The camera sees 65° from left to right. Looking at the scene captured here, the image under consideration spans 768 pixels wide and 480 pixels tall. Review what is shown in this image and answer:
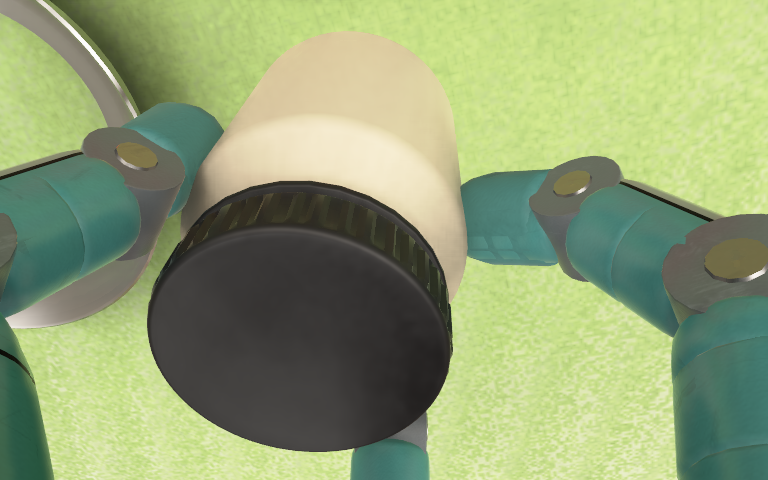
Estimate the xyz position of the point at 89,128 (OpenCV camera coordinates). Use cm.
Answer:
(-15.9, -6.0, 32.3)

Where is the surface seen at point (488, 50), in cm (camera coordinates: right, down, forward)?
(5.1, -9.2, 29.0)

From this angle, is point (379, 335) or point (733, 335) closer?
point (733, 335)

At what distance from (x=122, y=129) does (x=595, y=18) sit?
0.800 feet

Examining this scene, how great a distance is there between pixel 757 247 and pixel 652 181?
0.898 ft

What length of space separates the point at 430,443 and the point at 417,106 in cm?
38.2

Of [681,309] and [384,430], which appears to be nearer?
[681,309]

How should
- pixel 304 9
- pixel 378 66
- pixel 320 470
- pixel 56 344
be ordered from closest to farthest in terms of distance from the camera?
pixel 378 66
pixel 304 9
pixel 56 344
pixel 320 470

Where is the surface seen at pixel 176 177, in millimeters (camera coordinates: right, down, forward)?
(-34, -10, 99)

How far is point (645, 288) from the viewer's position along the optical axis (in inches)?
3.26

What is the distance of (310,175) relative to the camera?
0.10 meters

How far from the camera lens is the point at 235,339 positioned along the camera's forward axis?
3.60 inches

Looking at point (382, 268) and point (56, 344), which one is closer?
point (382, 268)

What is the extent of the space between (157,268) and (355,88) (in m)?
0.30

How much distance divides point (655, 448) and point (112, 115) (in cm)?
43.2

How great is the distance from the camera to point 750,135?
30.8 centimetres

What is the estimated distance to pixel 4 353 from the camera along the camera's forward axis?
0.205 feet

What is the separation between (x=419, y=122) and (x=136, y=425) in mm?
430

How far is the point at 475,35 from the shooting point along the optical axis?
28.6 cm

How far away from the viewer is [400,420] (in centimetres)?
9.9

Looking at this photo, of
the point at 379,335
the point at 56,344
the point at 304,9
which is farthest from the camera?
the point at 56,344

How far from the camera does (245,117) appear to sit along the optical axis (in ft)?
0.37

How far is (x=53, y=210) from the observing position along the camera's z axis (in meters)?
0.08
